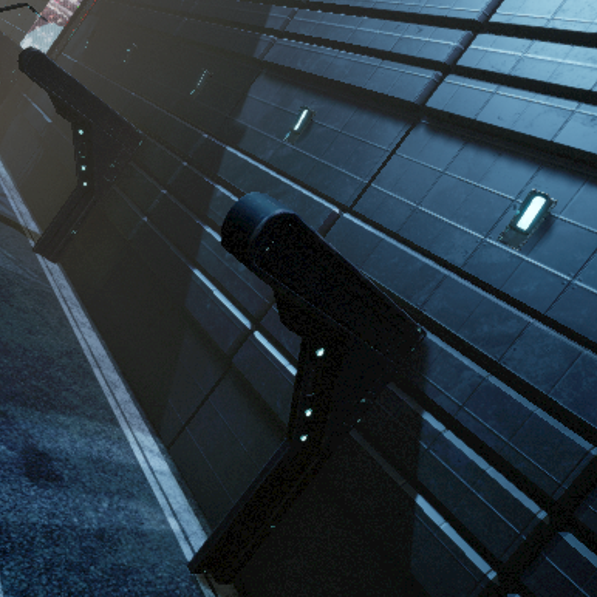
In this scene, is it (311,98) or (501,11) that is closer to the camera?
(501,11)

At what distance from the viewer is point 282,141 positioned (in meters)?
11.9

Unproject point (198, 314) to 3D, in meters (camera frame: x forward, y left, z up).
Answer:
(10.73, 2.14, -0.38)

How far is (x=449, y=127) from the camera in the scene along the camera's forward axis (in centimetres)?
902

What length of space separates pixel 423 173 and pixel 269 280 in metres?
5.01

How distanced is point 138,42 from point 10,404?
17.0m

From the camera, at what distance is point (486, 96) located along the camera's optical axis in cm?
853

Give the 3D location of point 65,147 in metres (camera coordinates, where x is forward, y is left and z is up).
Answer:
(19.79, 8.95, 5.75)

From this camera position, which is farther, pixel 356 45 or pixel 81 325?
pixel 81 325

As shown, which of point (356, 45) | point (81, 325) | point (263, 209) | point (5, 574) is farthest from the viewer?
point (81, 325)

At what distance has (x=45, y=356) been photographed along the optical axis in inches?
402

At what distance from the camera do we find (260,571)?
7.54 meters

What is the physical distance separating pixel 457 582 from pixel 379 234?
5.46 meters

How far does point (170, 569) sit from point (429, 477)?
3.92 metres

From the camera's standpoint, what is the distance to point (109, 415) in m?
9.75

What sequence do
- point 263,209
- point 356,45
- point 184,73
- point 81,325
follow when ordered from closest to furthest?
1. point 263,209
2. point 356,45
3. point 81,325
4. point 184,73

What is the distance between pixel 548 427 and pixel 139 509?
20.1ft

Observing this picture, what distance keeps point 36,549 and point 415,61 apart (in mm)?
10323

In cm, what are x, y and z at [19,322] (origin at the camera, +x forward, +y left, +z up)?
(1080, 597, -55)

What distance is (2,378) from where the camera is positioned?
855 centimetres

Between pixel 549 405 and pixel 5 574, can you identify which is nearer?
pixel 5 574

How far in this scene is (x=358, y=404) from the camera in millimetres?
7044

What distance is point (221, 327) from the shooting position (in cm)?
1012
